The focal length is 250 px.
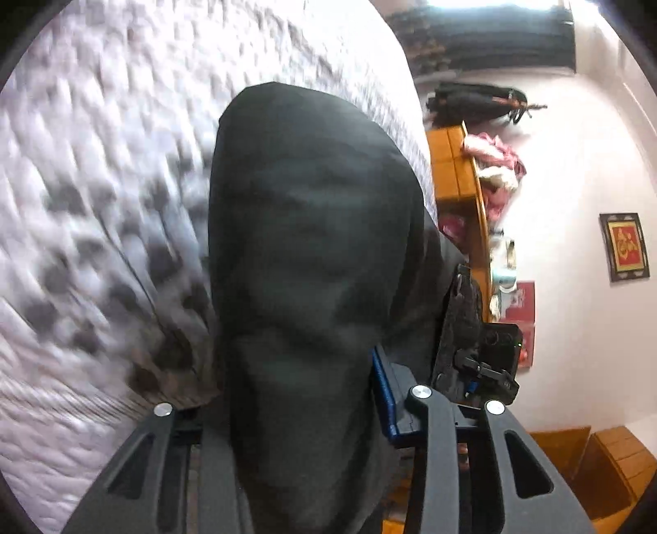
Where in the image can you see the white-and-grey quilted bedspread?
(102, 185)

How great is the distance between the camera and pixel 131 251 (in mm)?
108

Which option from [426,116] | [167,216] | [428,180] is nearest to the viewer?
[167,216]

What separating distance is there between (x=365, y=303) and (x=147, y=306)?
11.8 cm

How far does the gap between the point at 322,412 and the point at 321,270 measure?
48mm

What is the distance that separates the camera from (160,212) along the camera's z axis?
4.78 inches

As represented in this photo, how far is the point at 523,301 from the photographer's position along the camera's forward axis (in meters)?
1.697

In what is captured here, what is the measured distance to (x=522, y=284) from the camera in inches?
67.73

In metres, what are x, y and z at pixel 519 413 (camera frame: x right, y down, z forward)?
(1.706, 1.199, 1.531)

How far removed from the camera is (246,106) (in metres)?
0.086

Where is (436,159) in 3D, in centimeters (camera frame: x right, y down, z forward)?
(98.5, -108.9, 196.4)

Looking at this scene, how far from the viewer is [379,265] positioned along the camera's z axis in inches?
4.03

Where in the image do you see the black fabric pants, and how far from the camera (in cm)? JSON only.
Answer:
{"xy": [311, 255], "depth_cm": 8.5}

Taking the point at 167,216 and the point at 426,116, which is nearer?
the point at 167,216

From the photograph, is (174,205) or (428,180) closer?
(174,205)

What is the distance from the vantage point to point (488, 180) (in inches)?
68.35

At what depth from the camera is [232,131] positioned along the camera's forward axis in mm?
86

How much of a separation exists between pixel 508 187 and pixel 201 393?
8.196 ft

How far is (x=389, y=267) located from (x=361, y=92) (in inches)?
16.47
